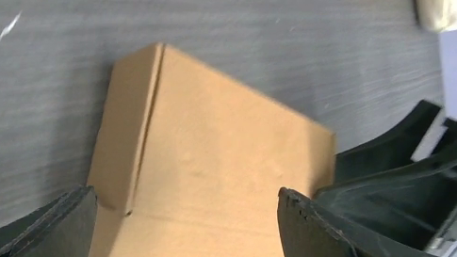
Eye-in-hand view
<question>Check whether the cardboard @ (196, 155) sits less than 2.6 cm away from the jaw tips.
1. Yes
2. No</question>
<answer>2. No</answer>
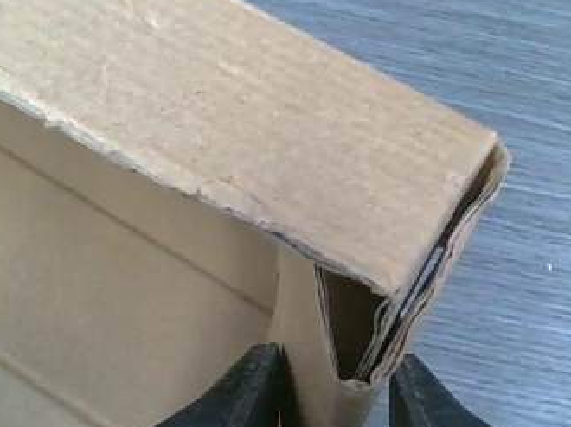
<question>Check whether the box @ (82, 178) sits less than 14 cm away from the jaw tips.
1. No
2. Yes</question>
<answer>2. Yes</answer>
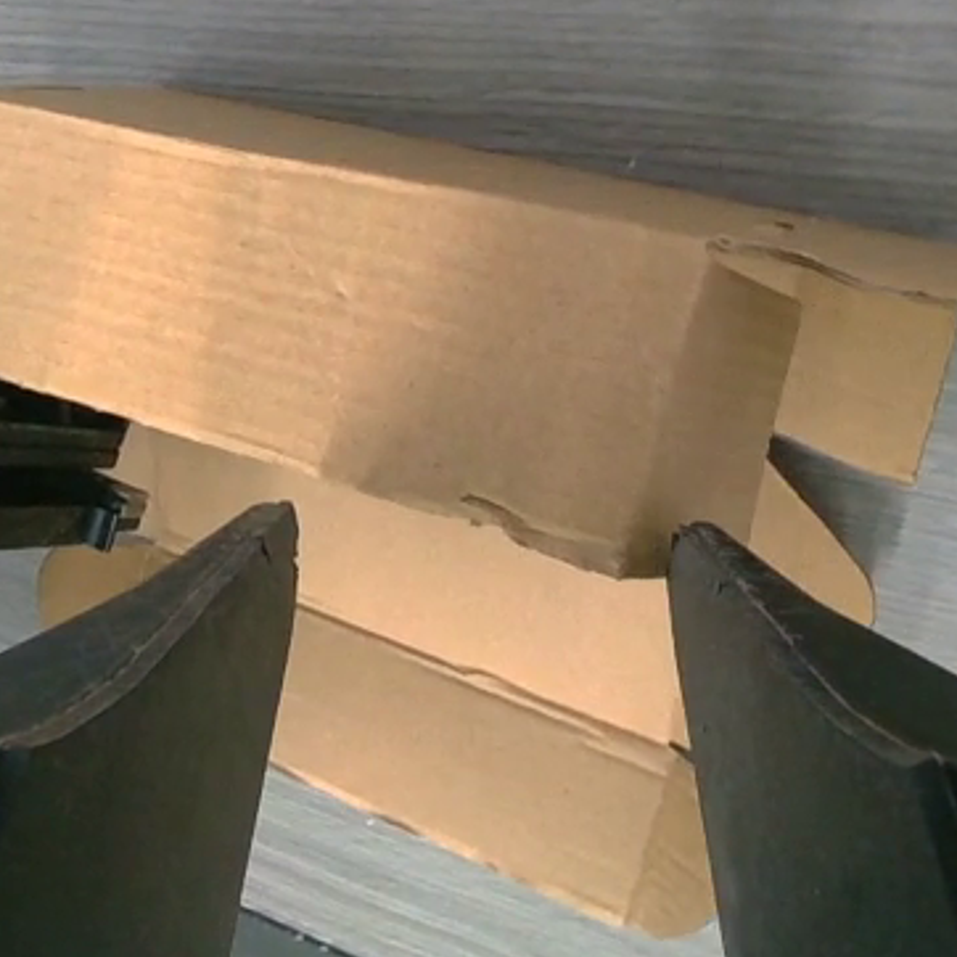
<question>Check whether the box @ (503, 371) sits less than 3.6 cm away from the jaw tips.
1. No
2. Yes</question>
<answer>2. Yes</answer>
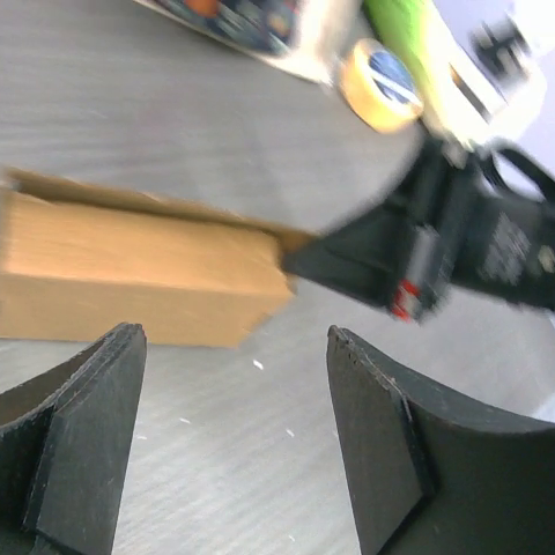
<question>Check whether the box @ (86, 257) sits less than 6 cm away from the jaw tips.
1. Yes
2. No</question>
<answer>2. No</answer>
